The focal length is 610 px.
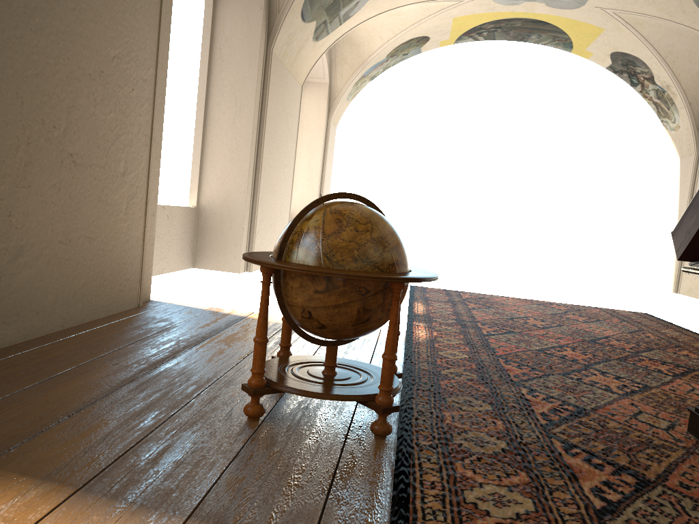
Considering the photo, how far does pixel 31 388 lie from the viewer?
150 inches

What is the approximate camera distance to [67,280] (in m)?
5.43

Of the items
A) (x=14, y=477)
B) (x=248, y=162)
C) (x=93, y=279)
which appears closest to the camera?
(x=14, y=477)

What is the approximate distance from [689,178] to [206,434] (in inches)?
744

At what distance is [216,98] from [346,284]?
335 inches

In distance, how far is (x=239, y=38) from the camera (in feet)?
35.7

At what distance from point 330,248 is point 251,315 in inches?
150

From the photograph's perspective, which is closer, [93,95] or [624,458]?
[624,458]

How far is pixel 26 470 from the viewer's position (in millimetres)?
2736

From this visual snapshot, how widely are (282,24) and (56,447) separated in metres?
9.83

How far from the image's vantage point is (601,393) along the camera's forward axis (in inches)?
203

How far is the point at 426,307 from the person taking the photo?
9.26m

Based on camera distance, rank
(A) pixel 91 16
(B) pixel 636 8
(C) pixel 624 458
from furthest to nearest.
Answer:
(B) pixel 636 8
(A) pixel 91 16
(C) pixel 624 458

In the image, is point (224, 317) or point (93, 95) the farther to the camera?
point (224, 317)

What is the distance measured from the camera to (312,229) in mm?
3626

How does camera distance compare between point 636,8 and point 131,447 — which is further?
point 636,8

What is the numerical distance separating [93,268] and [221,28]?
6.69m

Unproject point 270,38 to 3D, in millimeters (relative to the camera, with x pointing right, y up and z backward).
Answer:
(-1461, 4367, -11216)

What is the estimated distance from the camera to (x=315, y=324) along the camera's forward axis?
3700mm

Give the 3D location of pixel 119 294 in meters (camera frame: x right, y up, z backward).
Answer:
(-2.45, -0.22, -6.46)

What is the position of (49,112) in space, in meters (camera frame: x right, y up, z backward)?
(-2.43, 1.31, -4.89)

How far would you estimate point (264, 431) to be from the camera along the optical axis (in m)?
3.52

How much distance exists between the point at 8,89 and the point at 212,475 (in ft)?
10.8
